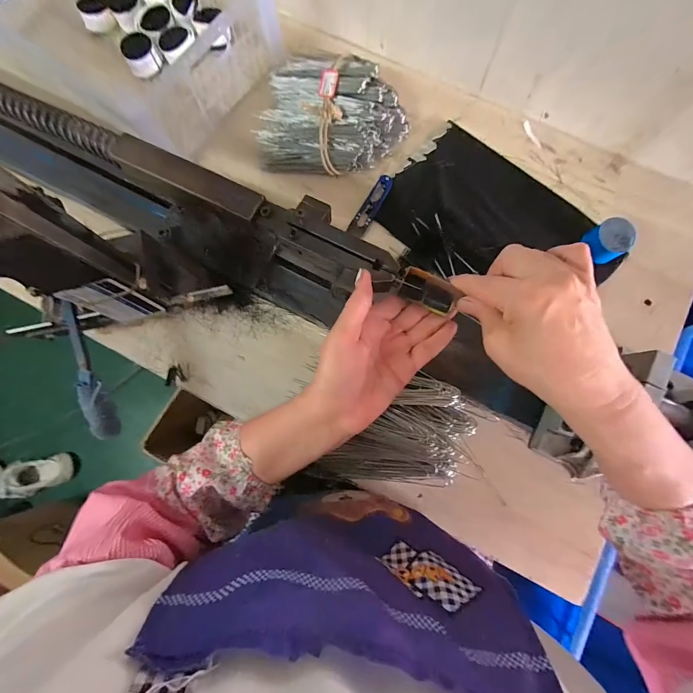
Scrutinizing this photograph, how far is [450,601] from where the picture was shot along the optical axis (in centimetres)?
21.9

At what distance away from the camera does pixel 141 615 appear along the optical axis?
18.2 cm

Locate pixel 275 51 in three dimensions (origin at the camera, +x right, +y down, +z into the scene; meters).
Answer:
(-0.110, -0.458, 0.502)

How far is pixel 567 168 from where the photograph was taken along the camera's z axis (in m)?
0.483

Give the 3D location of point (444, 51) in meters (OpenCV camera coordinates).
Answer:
(0.148, -0.443, 0.485)

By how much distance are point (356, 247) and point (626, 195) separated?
1.479 ft

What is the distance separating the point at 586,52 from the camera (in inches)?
16.16

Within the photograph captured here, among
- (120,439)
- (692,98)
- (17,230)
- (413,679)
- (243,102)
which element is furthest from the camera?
(120,439)

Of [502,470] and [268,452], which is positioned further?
[502,470]

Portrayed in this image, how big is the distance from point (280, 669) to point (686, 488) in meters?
0.250

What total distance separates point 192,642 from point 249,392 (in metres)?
0.288

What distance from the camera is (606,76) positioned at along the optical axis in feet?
1.358

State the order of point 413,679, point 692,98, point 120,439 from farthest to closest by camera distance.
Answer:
point 120,439, point 692,98, point 413,679

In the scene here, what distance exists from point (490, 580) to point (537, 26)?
633mm

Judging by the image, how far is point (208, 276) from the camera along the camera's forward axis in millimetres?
444

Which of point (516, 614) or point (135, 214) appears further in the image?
point (135, 214)

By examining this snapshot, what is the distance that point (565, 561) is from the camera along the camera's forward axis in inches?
15.65

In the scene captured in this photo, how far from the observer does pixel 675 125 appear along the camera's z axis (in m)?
0.414

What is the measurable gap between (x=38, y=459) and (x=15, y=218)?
4.007 feet

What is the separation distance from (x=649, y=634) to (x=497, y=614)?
0.118m

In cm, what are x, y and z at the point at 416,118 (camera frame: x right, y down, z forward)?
(10.8, -35.5, 50.3)

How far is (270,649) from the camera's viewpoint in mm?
163

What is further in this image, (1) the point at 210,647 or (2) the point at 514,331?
(2) the point at 514,331
